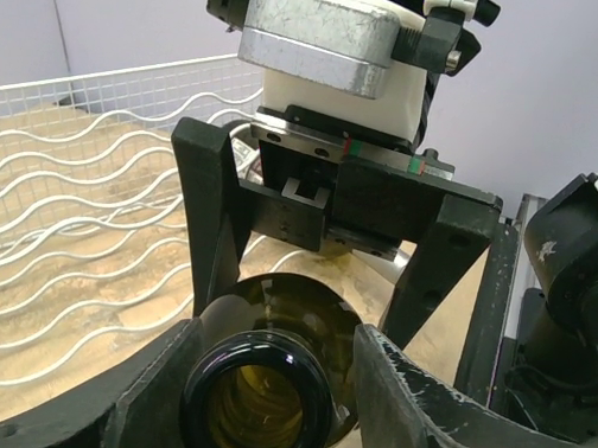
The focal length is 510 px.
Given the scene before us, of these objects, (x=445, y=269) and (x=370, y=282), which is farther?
(x=370, y=282)

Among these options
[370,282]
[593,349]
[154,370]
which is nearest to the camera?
[154,370]

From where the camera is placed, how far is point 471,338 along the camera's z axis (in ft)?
1.405

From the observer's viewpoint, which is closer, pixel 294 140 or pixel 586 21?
pixel 294 140

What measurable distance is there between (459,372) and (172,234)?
30.8 cm

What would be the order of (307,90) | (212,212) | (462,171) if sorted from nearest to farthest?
(307,90)
(212,212)
(462,171)

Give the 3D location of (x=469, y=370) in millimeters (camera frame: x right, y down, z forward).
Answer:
(134, 116, 397)

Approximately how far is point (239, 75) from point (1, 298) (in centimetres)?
42.7

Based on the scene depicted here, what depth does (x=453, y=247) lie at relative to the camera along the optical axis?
18.7cm

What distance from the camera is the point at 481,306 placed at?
46.3 cm

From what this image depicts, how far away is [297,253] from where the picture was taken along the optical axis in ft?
1.602

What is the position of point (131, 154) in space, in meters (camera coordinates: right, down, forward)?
(-0.222, -0.091, 0.682)

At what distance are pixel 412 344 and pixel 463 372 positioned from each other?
45 mm

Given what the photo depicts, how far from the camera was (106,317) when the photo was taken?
0.422m

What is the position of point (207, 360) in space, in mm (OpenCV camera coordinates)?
(-21, 32, 118)

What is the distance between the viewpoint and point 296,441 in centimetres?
11.5

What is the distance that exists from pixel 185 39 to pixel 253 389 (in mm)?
696

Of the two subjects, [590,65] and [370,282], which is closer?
[370,282]

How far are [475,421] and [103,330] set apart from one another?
38.1 cm

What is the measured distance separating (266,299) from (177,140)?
7.4 centimetres

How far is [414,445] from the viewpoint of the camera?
7.2cm

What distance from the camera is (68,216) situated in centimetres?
54.3

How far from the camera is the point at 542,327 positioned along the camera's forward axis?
14.33 inches
